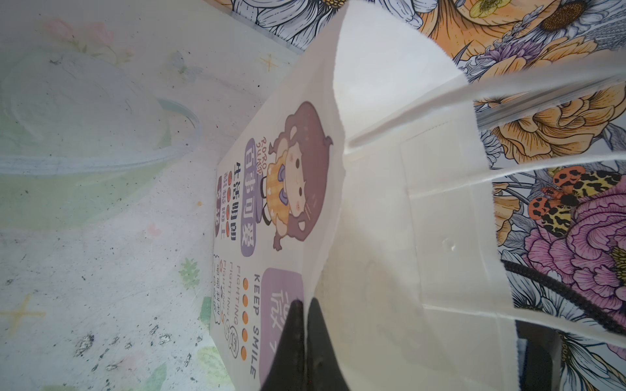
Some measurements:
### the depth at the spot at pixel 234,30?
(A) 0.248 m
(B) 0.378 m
B

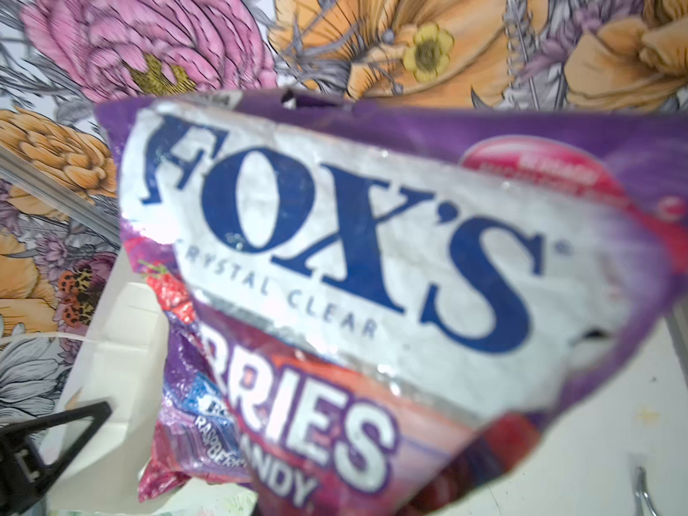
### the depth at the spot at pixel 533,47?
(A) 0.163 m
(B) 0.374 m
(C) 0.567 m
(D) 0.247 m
B

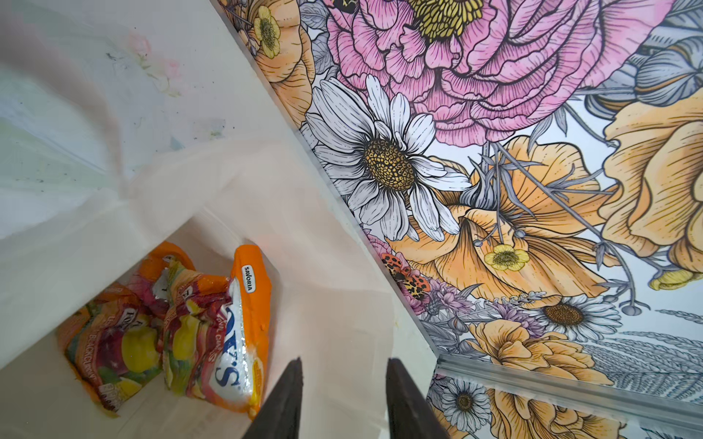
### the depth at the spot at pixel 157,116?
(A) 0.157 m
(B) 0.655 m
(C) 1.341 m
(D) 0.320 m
D

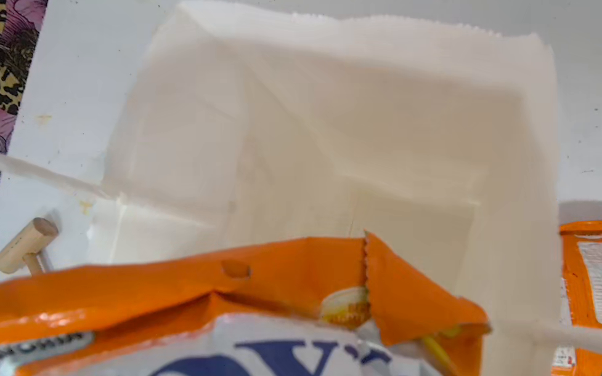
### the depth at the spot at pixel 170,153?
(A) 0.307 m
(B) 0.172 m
B

